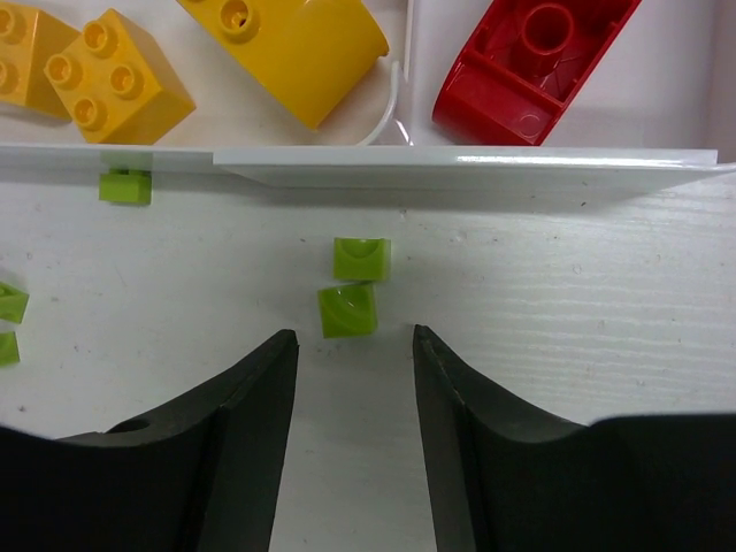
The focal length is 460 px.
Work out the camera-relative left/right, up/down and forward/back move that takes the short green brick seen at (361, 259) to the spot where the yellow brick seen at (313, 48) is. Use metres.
0.012 m left, 0.051 m up and 0.027 m back
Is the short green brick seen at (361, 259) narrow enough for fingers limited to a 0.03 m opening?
Yes
